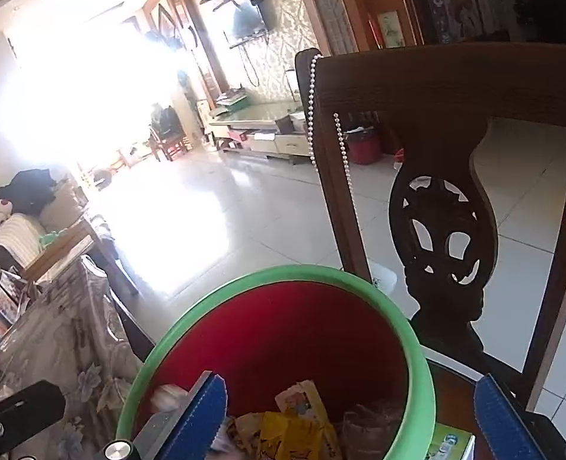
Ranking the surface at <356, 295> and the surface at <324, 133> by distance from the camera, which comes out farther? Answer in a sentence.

My answer is the surface at <324, 133>.

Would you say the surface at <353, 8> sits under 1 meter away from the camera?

No

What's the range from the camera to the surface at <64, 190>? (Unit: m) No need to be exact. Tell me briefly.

Approximately 3.1 meters.

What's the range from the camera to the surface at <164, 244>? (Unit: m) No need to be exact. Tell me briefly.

About 2.6 meters from the camera.

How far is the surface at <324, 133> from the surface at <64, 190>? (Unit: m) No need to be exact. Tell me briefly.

Around 3.4 meters, point to point.

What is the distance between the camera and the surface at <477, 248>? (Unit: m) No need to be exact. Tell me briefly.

Roughly 0.4 meters from the viewpoint.

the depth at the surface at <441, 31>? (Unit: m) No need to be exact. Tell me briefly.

1.8 meters.

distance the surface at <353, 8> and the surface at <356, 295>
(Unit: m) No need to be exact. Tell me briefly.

Roughly 2.2 meters.

